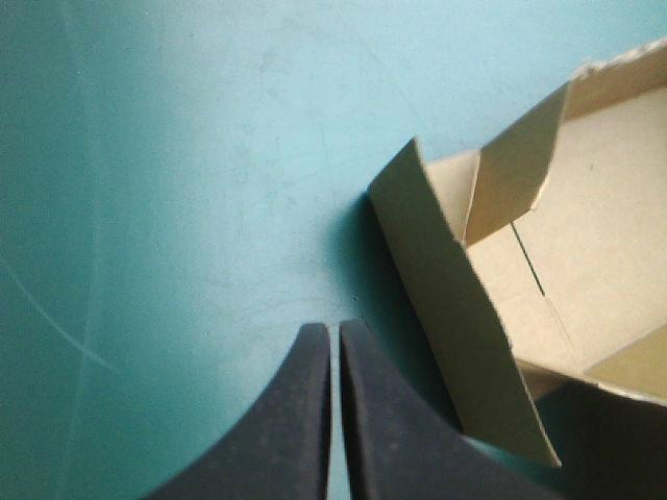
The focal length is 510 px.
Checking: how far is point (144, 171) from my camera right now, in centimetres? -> 34.5
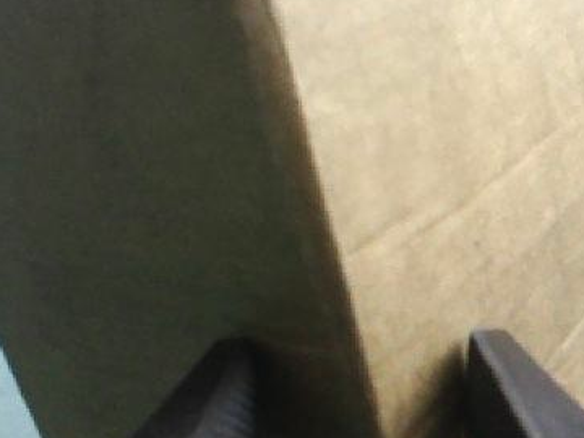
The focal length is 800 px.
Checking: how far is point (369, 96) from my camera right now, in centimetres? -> 10.5
